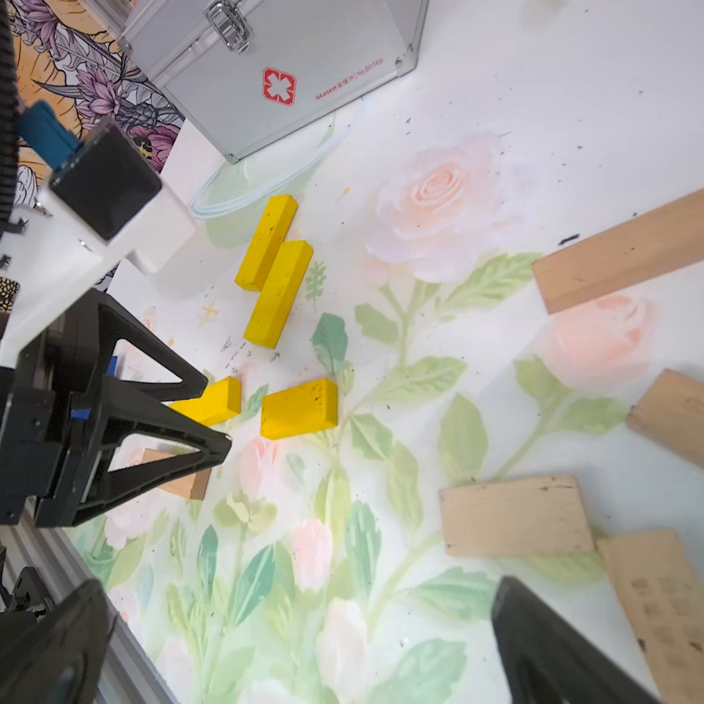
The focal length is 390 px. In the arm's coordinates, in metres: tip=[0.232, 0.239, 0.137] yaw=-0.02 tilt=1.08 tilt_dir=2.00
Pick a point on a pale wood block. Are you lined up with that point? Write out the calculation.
Pale wood block: at (701, 226)
Going straight down, the gripper lands at: (474, 586)
Gap right in the picture ≈ 0.123 m
Gap up in the picture ≈ 0.134 m
Picture right, in the arm's axes = (cos(yaw), sin(yaw)) = (cos(-0.02), sin(-0.02)) = (1.000, -0.020)
Picture up, in the arm's axes = (-sin(yaw), cos(yaw)) = (0.020, 1.000)
Move = gap right × picture right + gap up × picture up = 0.123 × (1.000, -0.020) + 0.134 × (0.020, 1.000) = (0.126, 0.132) m
New position = tip + move = (0.232, 0.239) + (0.126, 0.132) = (0.358, 0.371) m
Length of the move = √(0.126² + 0.132²) = 0.182 m
Lined up (within 0.02 m)? 0.182 ≥ 0.02, so no
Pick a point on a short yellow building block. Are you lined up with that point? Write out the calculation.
Short yellow building block: at (298, 412)
Going straight down, the gripper lands at: (474, 586)
Gap right in the picture ≈ -0.098 m
Gap up in the picture ≈ 0.100 m
Picture right, in the arm's axes = (cos(yaw), sin(yaw)) = (cos(-0.02), sin(-0.02)) = (1.000, -0.020)
Picture up, in the arm's axes = (-sin(yaw), cos(yaw)) = (0.020, 1.000)
Move = gap right × picture right + gap up × picture up = -0.098 × (1.000, -0.020) + 0.100 × (0.020, 1.000) = (-0.096, 0.102) m
New position = tip + move = (0.232, 0.239) + (-0.096, 0.102) = (0.136, 0.341) m
Length of the move = √((-0.096)² + 0.102²) = 0.140 m
Lined up (within 0.02 m)? 0.140 ≥ 0.02, so no
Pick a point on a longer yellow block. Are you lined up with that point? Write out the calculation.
Longer yellow block: at (283, 282)
Going straight down, the gripper lands at: (474, 586)
Gap right in the picture ≈ -0.115 m
Gap up in the picture ≈ 0.213 m
Picture right, in the arm's axes = (cos(yaw), sin(yaw)) = (cos(-0.02), sin(-0.02)) = (1.000, -0.020)
Picture up, in the arm's axes = (-sin(yaw), cos(yaw)) = (0.020, 1.000)
Move = gap right × picture right + gap up × picture up = -0.115 × (1.000, -0.020) + 0.213 × (0.020, 1.000) = (-0.111, 0.215) m
New position = tip + move = (0.232, 0.239) + (-0.111, 0.215) = (0.121, 0.454) m
Length of the move = √((-0.111)² + 0.215²) = 0.242 m
Lined up (within 0.02 m)? 0.242 ≥ 0.02, so no
